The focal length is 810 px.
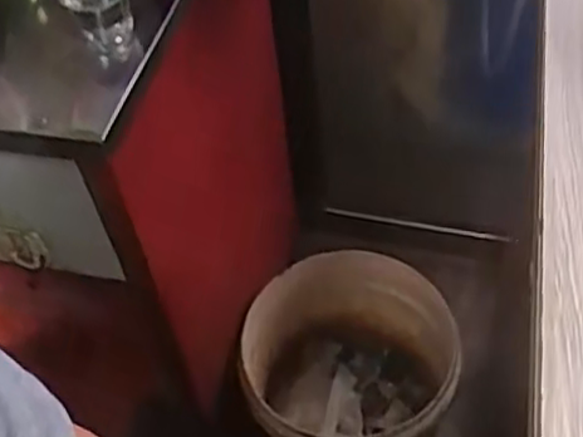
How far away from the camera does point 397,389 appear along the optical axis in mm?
1135

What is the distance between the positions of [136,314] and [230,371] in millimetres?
133

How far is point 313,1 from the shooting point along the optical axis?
109.8 cm

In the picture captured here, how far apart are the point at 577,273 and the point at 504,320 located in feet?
2.999

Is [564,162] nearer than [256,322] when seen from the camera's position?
Yes

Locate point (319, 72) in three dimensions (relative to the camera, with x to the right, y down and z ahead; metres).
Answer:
(0.045, -0.231, 1.277)

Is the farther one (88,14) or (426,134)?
(426,134)

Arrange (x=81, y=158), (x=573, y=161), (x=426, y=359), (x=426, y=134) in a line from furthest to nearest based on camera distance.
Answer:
1. (x=426, y=134)
2. (x=426, y=359)
3. (x=81, y=158)
4. (x=573, y=161)

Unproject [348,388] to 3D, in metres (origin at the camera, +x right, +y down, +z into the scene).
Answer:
(0.079, 0.233, 1.117)

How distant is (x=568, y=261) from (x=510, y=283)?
908 mm

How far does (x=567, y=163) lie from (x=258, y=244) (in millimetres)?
492

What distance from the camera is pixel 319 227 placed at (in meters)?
1.416

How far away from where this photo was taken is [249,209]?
87.3 cm

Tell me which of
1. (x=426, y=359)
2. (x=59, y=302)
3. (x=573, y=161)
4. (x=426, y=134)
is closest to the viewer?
(x=573, y=161)

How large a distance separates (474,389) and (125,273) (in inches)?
29.17

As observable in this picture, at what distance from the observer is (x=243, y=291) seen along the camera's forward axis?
941 mm

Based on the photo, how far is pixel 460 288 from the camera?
1.301m

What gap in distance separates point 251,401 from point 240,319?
3.73 inches

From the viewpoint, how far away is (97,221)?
25.43 inches

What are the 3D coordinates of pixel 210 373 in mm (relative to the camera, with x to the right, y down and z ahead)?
(-98, 189, 999)

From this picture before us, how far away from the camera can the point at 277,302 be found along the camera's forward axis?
1.024m

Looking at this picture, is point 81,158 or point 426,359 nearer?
point 81,158

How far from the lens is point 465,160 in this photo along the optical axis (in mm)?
1424
